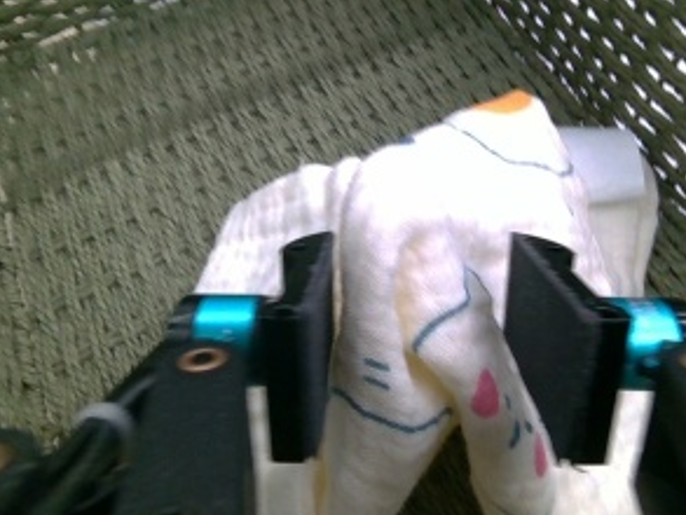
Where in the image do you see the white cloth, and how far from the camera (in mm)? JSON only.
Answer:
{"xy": [438, 321], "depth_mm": 97}

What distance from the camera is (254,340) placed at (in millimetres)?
76

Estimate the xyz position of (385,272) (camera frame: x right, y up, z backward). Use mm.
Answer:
(8, -3, -98)

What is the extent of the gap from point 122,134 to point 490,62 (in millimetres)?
175

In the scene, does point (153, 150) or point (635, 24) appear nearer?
point (635, 24)

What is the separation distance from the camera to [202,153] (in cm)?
22.7

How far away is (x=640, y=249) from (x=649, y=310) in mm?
129

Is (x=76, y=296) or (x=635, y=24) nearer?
(x=635, y=24)

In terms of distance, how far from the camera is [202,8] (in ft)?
0.872

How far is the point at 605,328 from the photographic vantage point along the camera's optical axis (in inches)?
2.69

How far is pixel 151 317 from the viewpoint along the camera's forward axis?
7.72 inches

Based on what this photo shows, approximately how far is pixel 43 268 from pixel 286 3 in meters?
0.174

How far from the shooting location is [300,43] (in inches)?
9.93

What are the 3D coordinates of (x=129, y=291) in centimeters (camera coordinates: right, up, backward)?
(-8.2, -1.3, -20.1)

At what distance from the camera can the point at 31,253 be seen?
21.3 cm

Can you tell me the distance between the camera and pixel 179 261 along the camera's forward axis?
8.07 inches

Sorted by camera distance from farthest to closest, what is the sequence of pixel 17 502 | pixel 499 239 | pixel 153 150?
pixel 153 150 > pixel 499 239 > pixel 17 502
